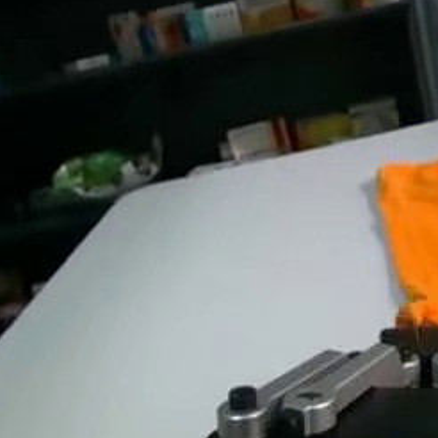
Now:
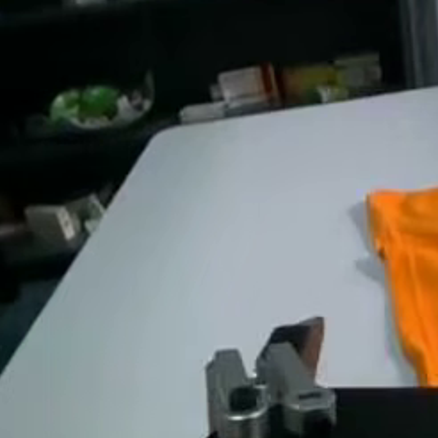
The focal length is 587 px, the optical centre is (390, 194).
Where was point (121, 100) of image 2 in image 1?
[126, 166]
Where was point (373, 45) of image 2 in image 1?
[387, 89]
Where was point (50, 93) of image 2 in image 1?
[54, 164]
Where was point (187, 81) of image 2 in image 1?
[197, 141]
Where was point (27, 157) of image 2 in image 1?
[30, 232]
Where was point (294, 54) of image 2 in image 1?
[306, 104]
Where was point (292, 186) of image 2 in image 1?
[277, 251]
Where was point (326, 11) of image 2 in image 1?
[336, 58]
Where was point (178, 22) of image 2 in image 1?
[184, 81]
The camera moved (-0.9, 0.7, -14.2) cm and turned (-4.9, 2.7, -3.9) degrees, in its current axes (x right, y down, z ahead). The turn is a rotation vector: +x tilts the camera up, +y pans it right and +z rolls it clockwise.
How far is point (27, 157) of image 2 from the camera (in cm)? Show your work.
Same point in image 1: (30, 232)
Lens distortion: small
With the camera's turn undone = (30, 232) rotated by (4.9, -2.7, 3.9) degrees = (-9, 156)
Shift in x = -9 - 27 = -36 px
Pixels from centre = -9 - 390 = -399 px
Depth = (focal length × move right - pixels from centre × move ahead) / shift = (587 × (-0.9) - (-399) × (-14.2)) / (-36) = (-528.3 - 5665.8) / (-36) = -6194.1 / (-36) = 172.1 cm
